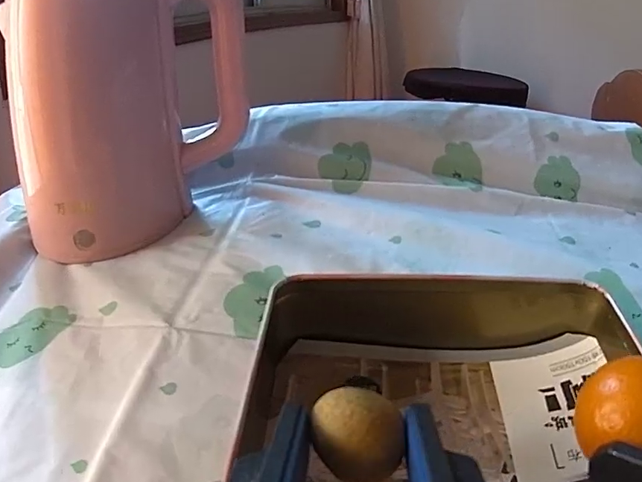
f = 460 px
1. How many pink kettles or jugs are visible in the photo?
There is one pink kettle or jug visible.
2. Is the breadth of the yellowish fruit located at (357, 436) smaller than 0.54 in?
no
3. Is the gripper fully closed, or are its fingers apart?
Its fingers are apart.
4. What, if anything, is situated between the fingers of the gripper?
A round, yellowish-brown fruit-like object.
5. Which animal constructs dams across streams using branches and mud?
The beaver.
